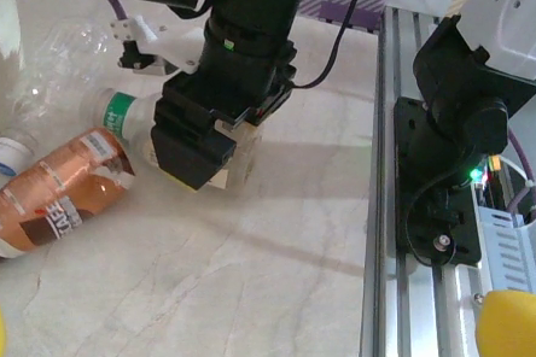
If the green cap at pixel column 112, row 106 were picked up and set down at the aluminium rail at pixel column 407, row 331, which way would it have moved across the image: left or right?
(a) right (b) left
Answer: (a) right
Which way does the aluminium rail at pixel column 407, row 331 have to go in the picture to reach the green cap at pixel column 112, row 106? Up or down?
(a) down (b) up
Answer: (b) up
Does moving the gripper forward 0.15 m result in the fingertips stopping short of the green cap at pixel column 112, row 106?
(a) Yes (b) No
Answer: (a) Yes
